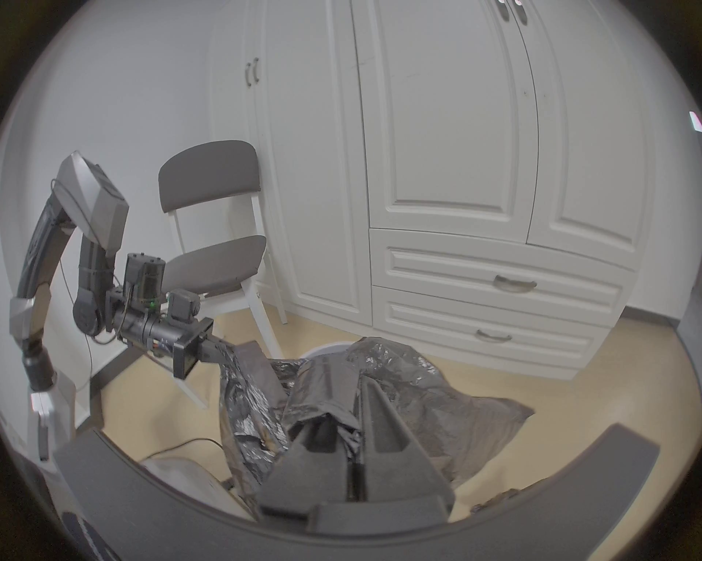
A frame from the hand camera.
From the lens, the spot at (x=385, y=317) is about 0.63 m away.
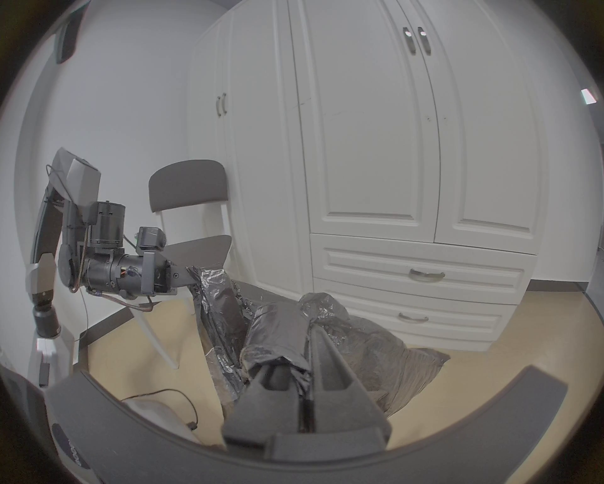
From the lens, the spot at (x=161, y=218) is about 0.62 m away.
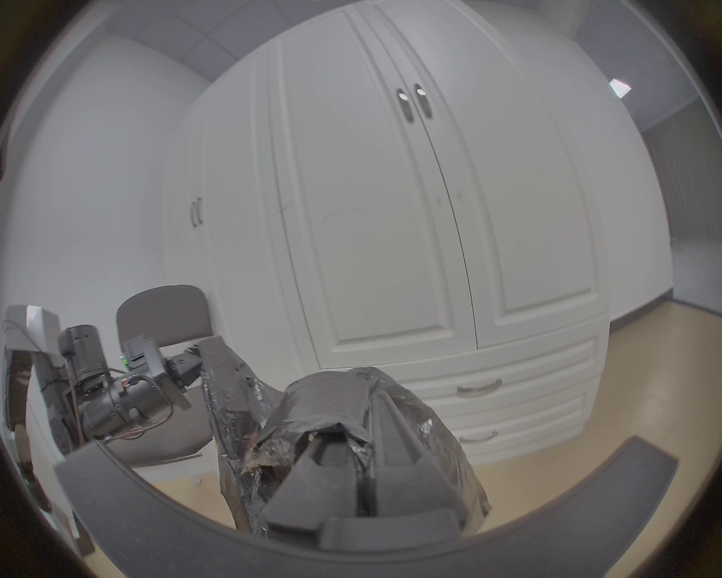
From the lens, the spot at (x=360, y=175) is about 0.40 m away.
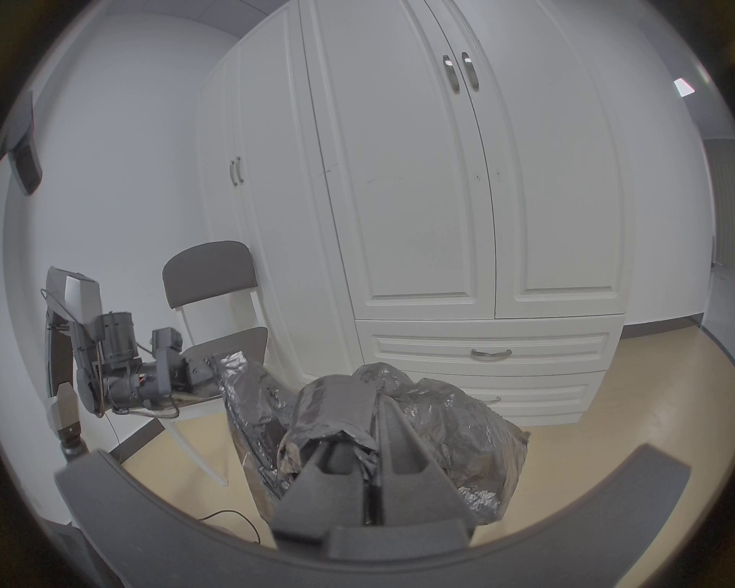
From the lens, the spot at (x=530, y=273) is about 0.37 m away.
